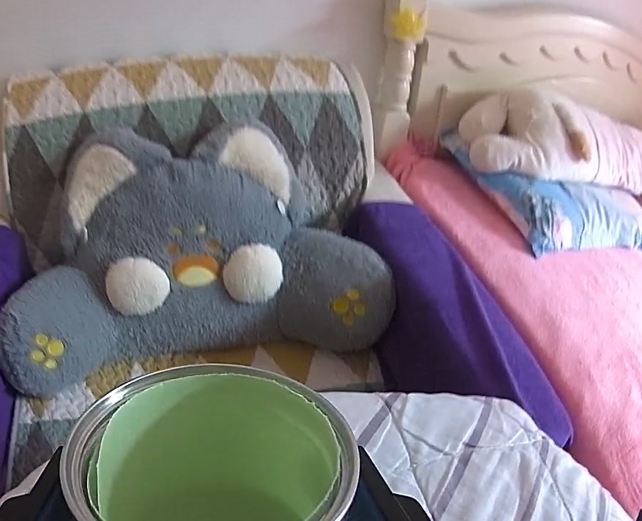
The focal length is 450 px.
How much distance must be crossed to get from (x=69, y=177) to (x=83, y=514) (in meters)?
0.704

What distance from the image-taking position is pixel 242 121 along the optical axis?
2.446 ft

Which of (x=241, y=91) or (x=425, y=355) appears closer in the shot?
(x=425, y=355)

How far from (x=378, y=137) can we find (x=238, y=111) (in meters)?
0.382

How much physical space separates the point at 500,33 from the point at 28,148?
1.083 meters

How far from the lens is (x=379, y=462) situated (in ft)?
0.876

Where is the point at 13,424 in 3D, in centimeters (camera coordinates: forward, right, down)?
(53.1, -45.8, 24.0)

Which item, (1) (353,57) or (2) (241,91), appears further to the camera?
(1) (353,57)

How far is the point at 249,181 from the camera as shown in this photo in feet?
2.345

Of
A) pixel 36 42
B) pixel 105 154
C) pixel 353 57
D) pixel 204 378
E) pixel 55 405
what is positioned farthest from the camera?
pixel 353 57

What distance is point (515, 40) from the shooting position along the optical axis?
99.7 cm

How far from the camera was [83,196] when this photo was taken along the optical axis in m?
0.637

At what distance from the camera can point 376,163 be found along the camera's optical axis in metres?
1.020

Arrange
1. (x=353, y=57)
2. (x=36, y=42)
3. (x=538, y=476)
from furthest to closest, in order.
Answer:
(x=353, y=57) → (x=36, y=42) → (x=538, y=476)

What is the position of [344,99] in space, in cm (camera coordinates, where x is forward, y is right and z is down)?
(85.7, 5.9, -31.8)

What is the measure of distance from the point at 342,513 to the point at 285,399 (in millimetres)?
36

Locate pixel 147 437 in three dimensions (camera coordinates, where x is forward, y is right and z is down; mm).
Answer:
(100, -42, 44)

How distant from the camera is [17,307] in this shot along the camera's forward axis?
0.540 meters

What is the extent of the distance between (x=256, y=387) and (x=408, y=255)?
64.5 centimetres

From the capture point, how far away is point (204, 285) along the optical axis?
2.213 ft

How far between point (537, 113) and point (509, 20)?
0.261m

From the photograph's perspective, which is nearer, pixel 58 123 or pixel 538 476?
pixel 538 476

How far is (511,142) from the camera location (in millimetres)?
917
